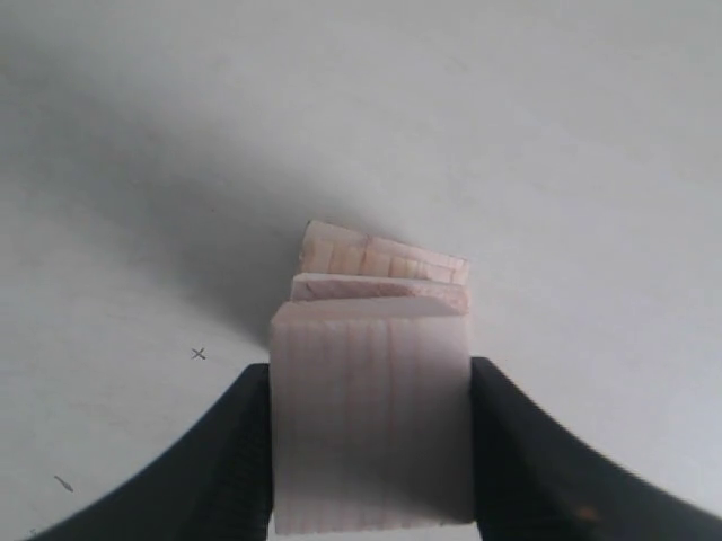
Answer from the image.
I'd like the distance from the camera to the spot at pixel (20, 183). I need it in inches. 13
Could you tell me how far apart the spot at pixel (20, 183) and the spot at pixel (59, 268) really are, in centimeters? 5
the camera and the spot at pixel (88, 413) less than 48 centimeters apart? yes
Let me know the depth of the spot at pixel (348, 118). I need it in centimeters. 34
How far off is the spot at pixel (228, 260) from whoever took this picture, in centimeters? 33
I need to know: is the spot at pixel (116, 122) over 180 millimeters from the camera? yes
